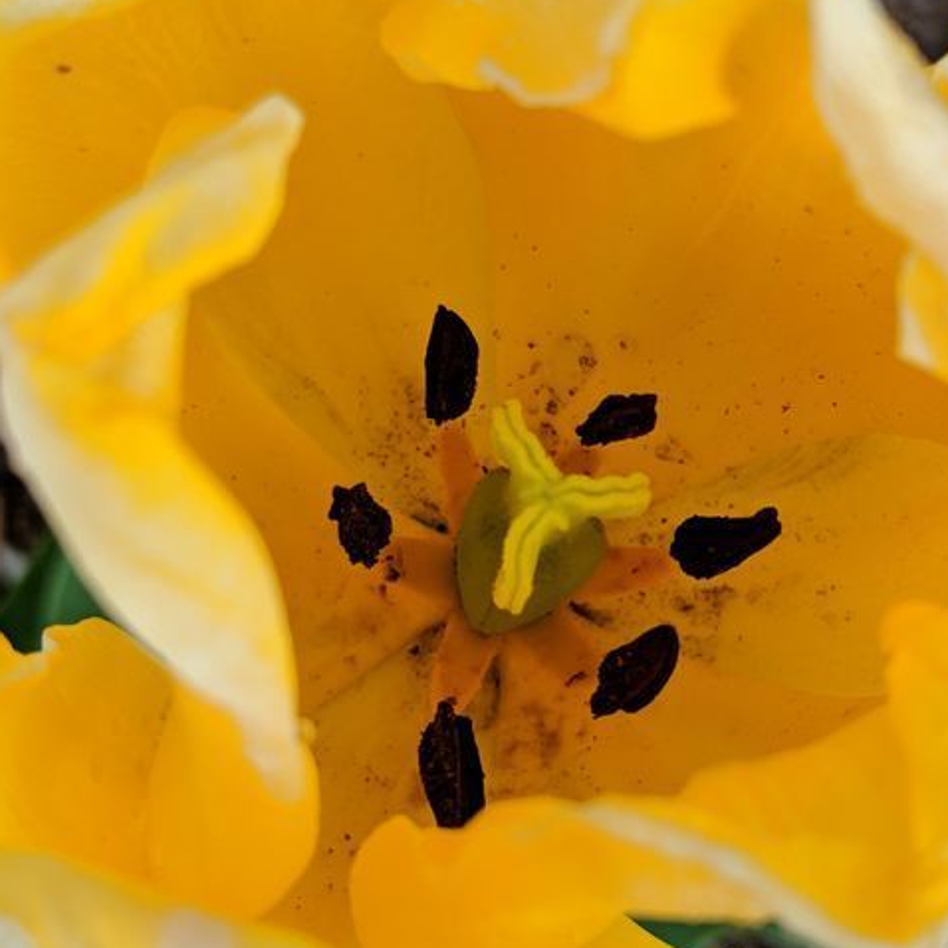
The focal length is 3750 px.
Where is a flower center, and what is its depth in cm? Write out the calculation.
Pixel: (528, 566)
Edges: (447, 308), (482, 806)
Apparent size = √((482 − 447)² + (806 − 308)²) = 499 px
Real size ≈ 4.0 cm
Distance from the camera = focal length × real size ÷ apparent size = 3750 × 4.0 ÷ 499 = 30.1 cm
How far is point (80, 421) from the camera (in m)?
0.238
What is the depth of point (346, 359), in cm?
30.4
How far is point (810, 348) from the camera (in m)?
0.295
